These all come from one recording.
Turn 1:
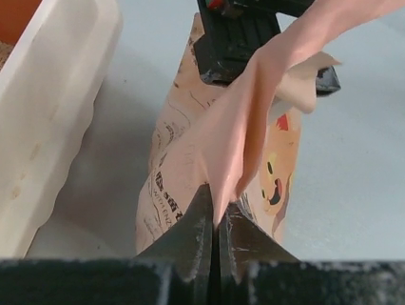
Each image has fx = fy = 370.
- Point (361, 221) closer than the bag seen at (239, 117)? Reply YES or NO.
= NO
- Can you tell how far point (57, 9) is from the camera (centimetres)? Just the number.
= 30.3
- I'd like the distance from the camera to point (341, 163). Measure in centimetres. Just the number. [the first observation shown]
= 43.1
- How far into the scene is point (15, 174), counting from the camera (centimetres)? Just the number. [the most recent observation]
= 29.5
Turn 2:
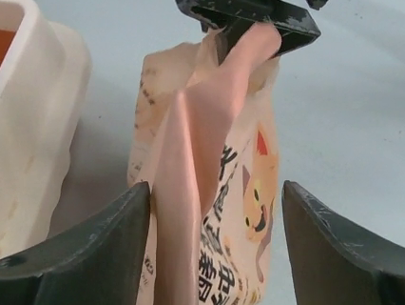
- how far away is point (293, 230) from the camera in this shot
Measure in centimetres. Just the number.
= 13.4
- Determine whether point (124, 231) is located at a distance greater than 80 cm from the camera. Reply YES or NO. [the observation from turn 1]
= NO
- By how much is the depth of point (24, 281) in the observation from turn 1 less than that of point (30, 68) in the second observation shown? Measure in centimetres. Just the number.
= 27.4
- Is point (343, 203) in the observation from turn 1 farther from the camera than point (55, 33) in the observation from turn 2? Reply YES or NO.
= YES
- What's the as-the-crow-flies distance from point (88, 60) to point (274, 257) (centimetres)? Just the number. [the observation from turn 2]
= 28.1
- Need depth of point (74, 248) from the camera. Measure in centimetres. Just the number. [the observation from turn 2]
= 8.7
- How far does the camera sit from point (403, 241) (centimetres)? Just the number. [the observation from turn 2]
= 41.0
